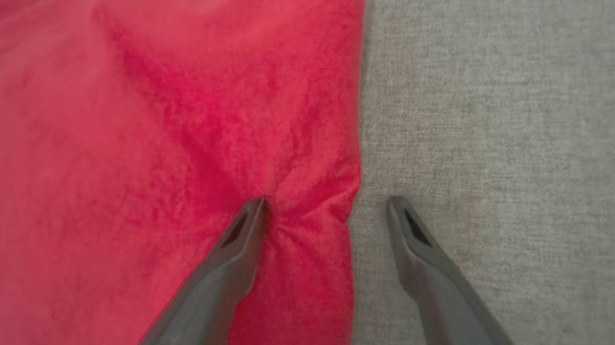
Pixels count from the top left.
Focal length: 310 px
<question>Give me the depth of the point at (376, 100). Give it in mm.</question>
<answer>116 mm</answer>
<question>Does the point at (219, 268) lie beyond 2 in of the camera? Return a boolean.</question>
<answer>true</answer>
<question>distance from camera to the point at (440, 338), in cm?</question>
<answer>6.4 cm</answer>
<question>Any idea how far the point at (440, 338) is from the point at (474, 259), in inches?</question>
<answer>1.7 in</answer>
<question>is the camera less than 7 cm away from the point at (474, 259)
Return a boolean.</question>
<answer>false</answer>
